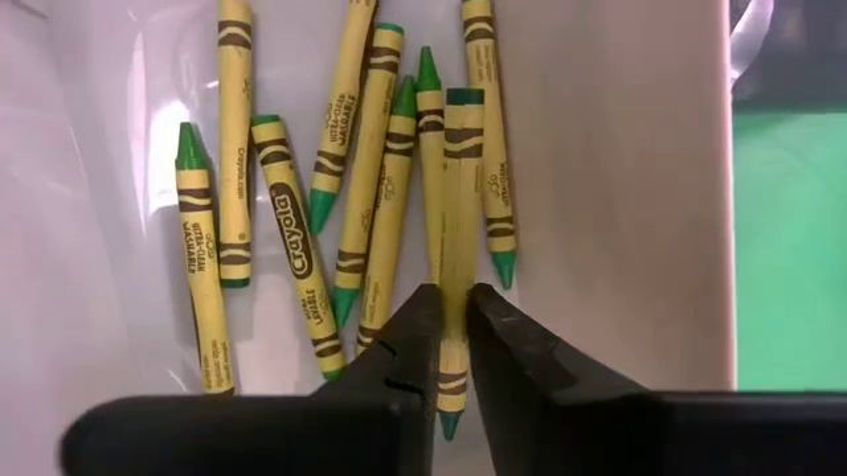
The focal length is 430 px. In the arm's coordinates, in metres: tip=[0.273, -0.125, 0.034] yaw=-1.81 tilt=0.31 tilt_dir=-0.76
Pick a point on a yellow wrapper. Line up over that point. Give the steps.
Yellow wrapper: pixel (461, 251)
Spot straight below the gripper: (436, 282)
Gap right in the image ~ -0.003 m
Gap up in the image ~ 0.015 m
Image right, in the arm's axes = (cos(yaw), sin(yaw)) = (cos(-1.81), sin(-1.81)) = (-0.237, -0.972)
Image up, in the arm's axes = (-sin(yaw), cos(yaw)) = (0.972, -0.237)
Move = gap right * image right + gap up * image up = -0.003 * (-0.237, -0.972) + 0.015 * (0.972, -0.237) = (0.015, -0.001) m
Goal = tip + move = (0.273, -0.125) + (0.015, -0.001) = (0.288, -0.126) m
Distance to move = sqrt(0.015**2 + (-0.001)**2) = 0.015 m
Lined up before moving (within 0.02 m)? 0.015 < 0.02, so yes
